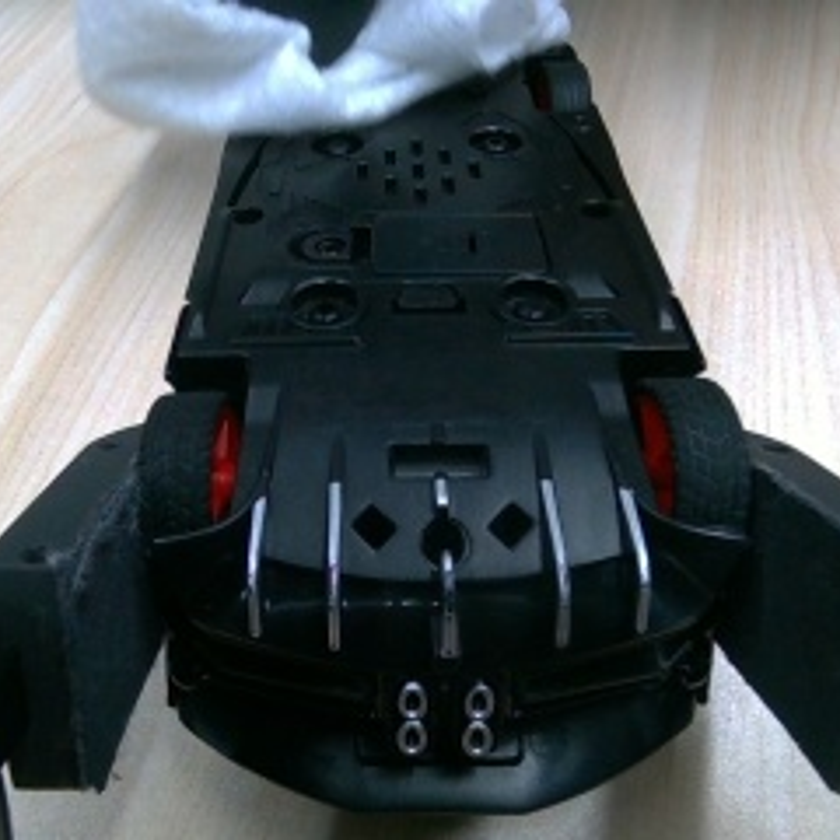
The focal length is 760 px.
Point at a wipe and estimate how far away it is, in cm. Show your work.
Location: (197, 64)
Edge pixels: (82, 66), (505, 66)
Apparent size = 505 - 82 = 423 px
True size: about 7.4 cm
Depth = focal length * true size / apparent size = 760 * 7.4 / 423 = 13.3 cm
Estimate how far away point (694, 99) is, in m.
0.17
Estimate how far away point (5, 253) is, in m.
0.17
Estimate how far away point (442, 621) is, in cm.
6.8
